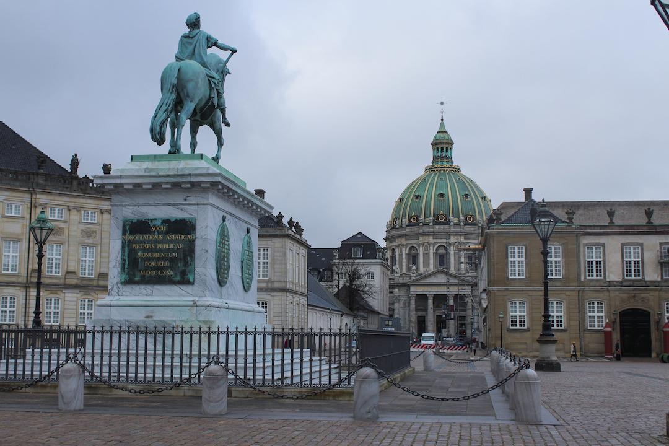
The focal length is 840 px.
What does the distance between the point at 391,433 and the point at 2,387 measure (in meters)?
9.17

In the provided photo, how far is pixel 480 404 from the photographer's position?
1700cm

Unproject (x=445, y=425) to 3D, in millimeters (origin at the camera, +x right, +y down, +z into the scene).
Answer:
(1761, 3204, 13227)

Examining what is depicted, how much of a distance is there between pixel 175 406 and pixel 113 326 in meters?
3.41

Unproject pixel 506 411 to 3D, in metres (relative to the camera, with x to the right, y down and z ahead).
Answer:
(3.17, 3.48, 15.42)

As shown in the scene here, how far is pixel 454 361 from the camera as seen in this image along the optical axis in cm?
4253

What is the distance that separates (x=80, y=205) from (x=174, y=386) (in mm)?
46320

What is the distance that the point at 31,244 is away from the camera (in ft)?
187

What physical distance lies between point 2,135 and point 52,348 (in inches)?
1699

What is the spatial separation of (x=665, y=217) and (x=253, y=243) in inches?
2029

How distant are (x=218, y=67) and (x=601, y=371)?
2213 cm

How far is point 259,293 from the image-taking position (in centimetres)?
6788

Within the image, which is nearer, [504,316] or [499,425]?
[499,425]

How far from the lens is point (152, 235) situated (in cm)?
1803

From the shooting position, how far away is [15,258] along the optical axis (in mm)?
56812

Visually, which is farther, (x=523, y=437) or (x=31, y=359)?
(x=31, y=359)

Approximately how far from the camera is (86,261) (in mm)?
59656

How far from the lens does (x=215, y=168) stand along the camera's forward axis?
1884 cm

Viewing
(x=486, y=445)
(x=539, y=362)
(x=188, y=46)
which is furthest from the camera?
(x=539, y=362)

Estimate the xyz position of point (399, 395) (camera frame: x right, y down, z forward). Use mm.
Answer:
(1454, 3838, 18578)

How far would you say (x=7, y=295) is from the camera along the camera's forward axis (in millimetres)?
56031

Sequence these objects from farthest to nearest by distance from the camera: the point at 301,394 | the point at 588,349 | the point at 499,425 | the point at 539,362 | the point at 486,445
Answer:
the point at 588,349, the point at 539,362, the point at 301,394, the point at 499,425, the point at 486,445

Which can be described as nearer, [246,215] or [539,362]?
[246,215]
